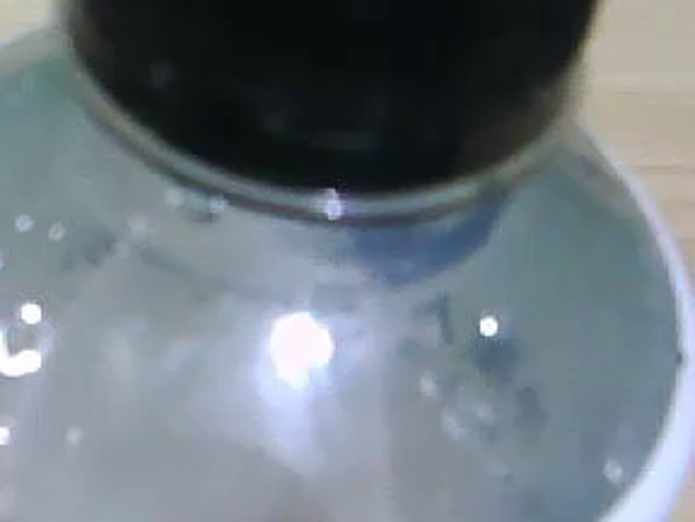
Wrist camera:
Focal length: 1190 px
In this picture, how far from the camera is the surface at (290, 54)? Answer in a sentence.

It's about 0.065 meters away.

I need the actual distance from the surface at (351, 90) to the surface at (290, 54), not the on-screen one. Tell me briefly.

About 0.004 meters.

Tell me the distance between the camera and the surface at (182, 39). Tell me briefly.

0.066 meters.

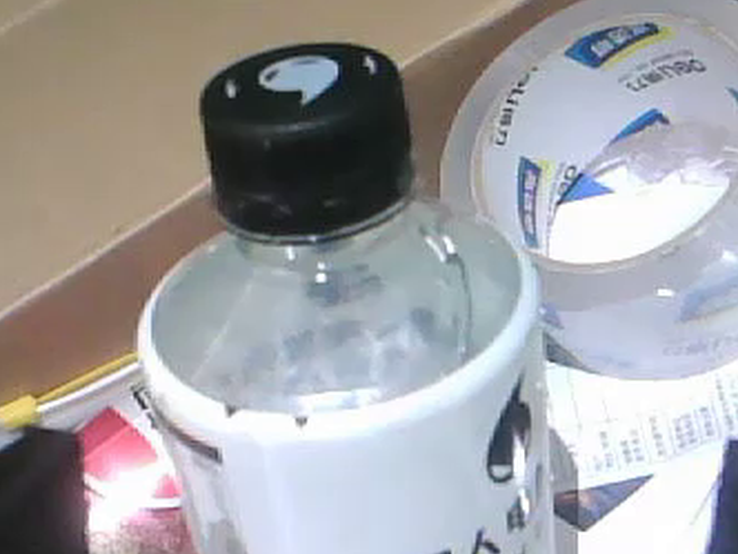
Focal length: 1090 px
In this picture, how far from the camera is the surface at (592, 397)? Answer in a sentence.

It's about 0.311 meters away.

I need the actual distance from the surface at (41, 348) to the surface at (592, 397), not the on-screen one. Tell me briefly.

About 0.158 meters.

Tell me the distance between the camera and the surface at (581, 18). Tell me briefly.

0.312 meters.

